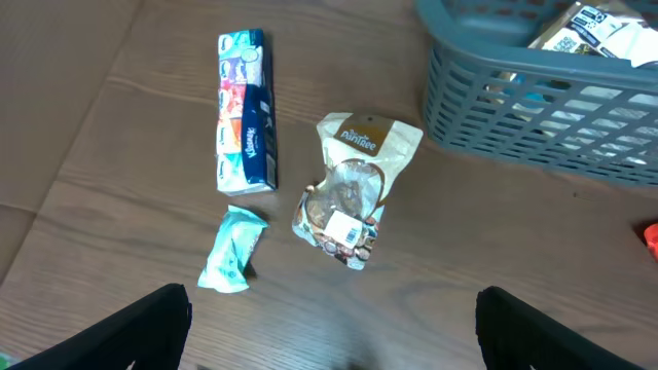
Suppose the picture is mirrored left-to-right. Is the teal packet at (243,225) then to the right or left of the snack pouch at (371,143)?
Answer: right
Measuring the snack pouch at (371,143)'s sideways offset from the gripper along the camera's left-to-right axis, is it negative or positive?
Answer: positive
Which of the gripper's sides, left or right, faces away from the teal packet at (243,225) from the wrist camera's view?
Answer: right
